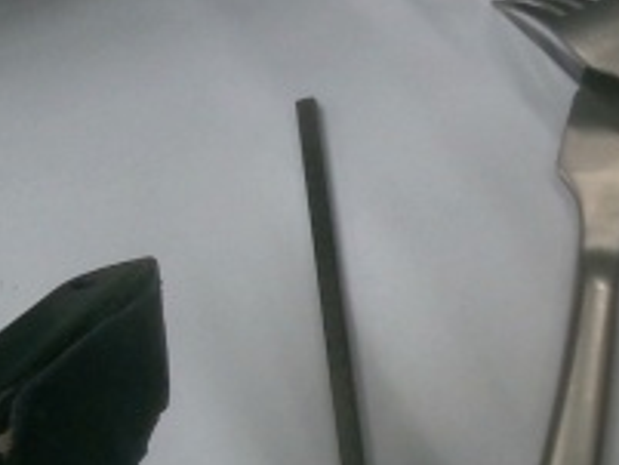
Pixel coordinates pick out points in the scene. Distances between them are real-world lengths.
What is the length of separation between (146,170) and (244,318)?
0.061 metres

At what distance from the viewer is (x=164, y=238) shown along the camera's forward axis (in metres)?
0.191

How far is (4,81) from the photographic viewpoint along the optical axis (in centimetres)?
24.0

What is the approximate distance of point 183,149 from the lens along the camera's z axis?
20.6cm

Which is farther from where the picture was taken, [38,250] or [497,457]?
[38,250]

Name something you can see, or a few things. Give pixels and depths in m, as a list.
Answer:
- black chopstick (337,349): 0.160 m

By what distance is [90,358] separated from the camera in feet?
0.241

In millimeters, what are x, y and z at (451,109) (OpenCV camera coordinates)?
(41, -36, 191)

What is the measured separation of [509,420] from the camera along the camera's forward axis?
14.3cm

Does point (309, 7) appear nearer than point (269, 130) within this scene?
No

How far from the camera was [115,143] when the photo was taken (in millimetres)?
214

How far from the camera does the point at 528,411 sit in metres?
0.143

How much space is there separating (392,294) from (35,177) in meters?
0.118

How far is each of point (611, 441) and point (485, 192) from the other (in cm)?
7.0

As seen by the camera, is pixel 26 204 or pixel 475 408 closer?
pixel 475 408

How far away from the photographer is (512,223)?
0.551ft

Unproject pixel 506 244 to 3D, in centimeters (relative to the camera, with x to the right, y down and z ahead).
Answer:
(5.0, 0.3, 16.5)
